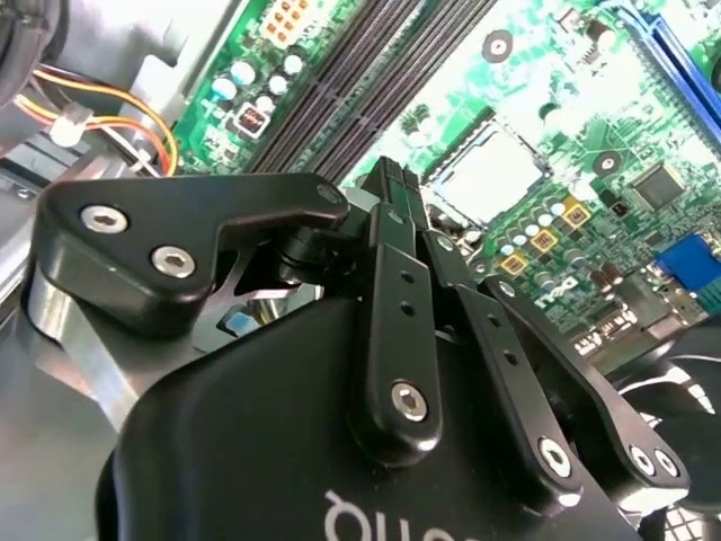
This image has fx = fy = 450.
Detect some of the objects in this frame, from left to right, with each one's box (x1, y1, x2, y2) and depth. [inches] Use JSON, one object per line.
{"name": "white plastic connector", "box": [50, 103, 94, 148], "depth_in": 6.0}
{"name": "green motherboard", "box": [175, 0, 721, 338], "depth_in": 7.4}

